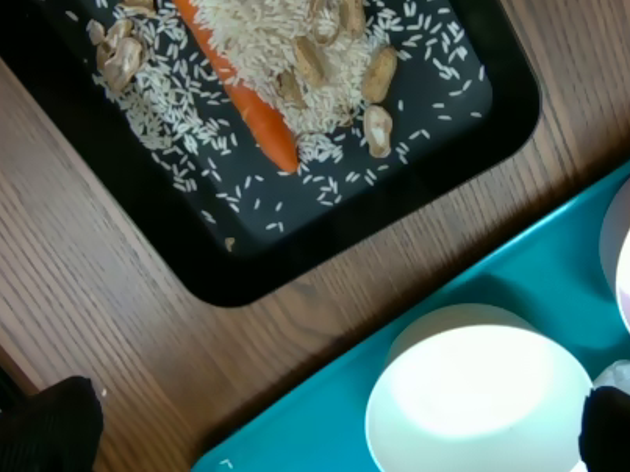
What's the range from the camera to the point at (x=529, y=289) (centimetres)? Roughly is fine. Don't use digits.
=> twenty-eight centimetres
Based on this photo, what's the distance between the carrot near (x=264, y=127) and the black tray near (x=468, y=147) (centimetres)? Roughly is fine. Don't use digits.
=> ten centimetres
camera to the carrot near (x=264, y=127) distance pls
(in centimetres) Roughly is fine. Don't use digits.
=> twenty-four centimetres
distance the point at (x=386, y=341) and the point at (x=502, y=402)
(in centimetres) Roughly is fine. Don't use digits.
=> eight centimetres
From the camera, how far is the black tray near (x=468, y=147) (centimetres)? Roughly is fine. Don't use digits.
=> twenty-five centimetres
Range to the point at (x=607, y=327) (centimetres)? Roughly is fine. Don't use digits.
=> twenty-nine centimetres
